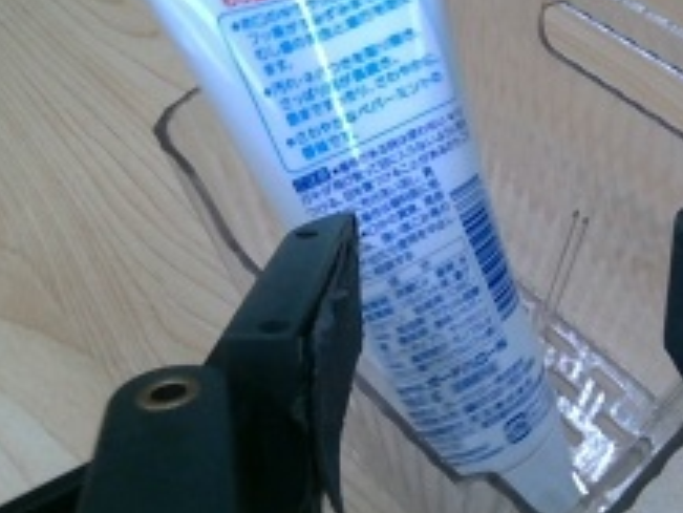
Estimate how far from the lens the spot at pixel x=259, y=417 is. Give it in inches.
about 2.9 in
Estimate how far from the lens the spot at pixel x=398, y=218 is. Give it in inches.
about 5.6 in
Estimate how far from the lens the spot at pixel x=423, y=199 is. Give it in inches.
about 5.6 in
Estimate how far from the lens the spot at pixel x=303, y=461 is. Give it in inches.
about 3.0 in
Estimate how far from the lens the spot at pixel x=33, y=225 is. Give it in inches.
about 10.4 in
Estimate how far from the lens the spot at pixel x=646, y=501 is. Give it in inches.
about 7.4 in
